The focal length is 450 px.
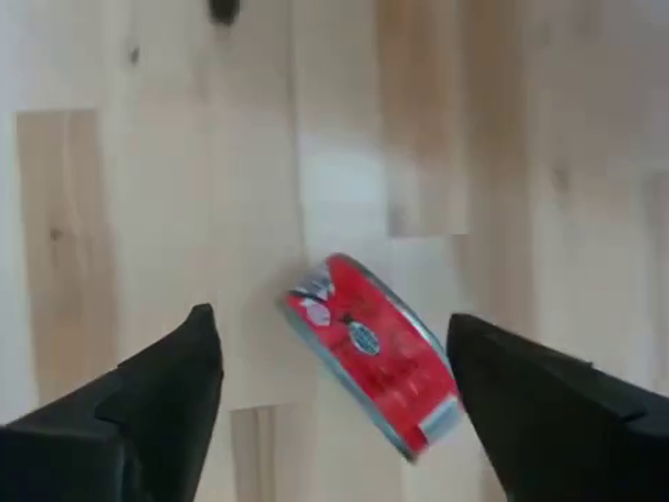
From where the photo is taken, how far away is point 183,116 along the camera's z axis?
213mm

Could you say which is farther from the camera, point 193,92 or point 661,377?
point 661,377

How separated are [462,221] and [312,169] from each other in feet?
0.273

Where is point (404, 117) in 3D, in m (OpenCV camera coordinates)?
(0.036, -0.068, 0.237)

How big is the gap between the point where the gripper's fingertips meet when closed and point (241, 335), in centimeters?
12.1

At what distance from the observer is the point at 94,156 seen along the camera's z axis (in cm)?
20.4

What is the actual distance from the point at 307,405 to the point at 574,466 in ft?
0.543

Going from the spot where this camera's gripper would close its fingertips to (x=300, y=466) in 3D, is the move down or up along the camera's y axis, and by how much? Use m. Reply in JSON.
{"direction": "down", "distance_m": 0.089}

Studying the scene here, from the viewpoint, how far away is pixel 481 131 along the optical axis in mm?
246

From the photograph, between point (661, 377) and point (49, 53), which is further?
point (661, 377)

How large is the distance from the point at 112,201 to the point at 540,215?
220 millimetres

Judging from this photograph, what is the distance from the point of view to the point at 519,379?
8.8cm

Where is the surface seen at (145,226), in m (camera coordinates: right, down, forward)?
(-0.090, -0.012, 0.209)

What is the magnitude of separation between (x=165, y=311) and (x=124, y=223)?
46 mm

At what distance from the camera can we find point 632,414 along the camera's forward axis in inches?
2.53

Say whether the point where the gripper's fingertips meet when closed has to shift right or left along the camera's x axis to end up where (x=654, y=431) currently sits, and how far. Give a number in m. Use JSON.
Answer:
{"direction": "right", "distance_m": 0.039}

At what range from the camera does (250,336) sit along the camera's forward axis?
0.220 metres

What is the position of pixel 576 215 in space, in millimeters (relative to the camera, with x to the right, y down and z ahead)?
(131, -19, 258)

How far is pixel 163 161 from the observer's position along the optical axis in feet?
0.692

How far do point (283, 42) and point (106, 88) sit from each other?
88 millimetres

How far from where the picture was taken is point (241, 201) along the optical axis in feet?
0.719

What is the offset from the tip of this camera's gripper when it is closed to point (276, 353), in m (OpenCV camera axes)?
(-0.031, 0.032, 0.113)

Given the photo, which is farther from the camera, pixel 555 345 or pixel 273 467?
pixel 555 345

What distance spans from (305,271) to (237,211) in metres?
0.045

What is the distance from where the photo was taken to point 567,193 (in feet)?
0.842
